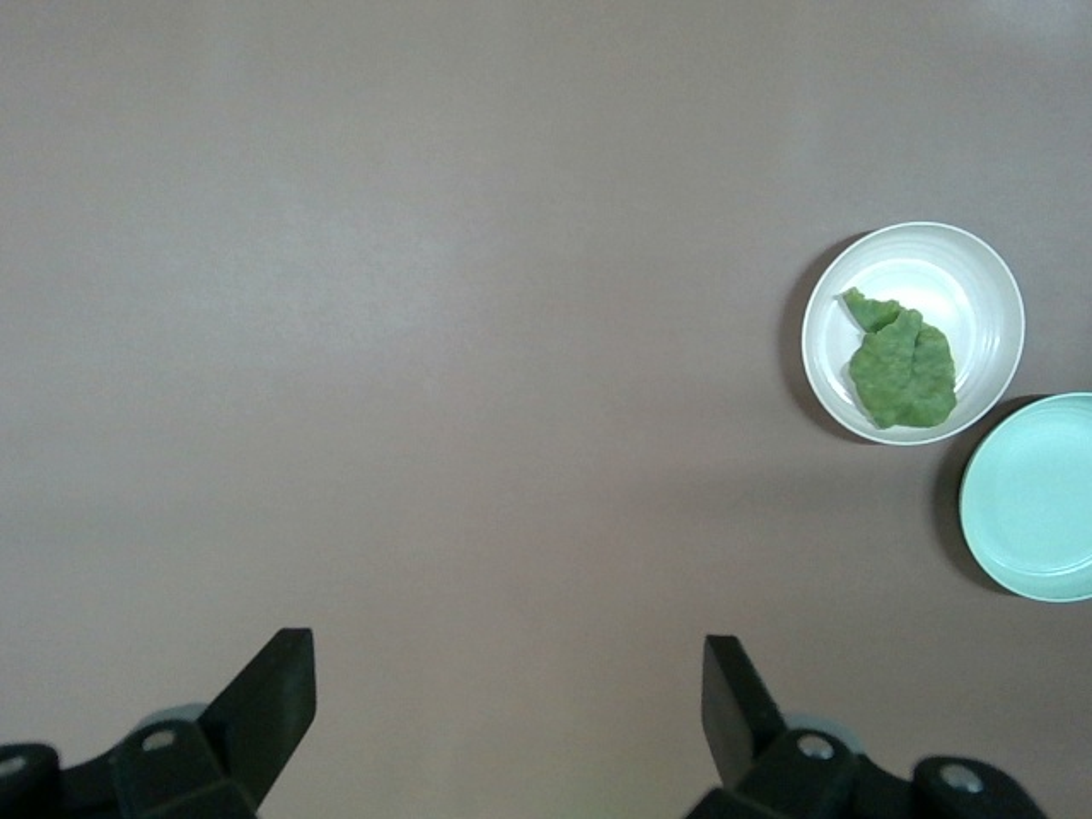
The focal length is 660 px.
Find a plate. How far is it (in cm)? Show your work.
Pixel: (1026, 495)
Endpoints: (1025, 408), (1025, 596)
Size in the image = 596 - 408 = 188 px
True size ≈ 17.9 cm
Depth = focal length * true size / size in the image = 660 * 17.9 / 188 = 62.8 cm
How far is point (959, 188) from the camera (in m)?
0.590
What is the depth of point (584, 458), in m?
0.626
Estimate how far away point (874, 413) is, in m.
0.603
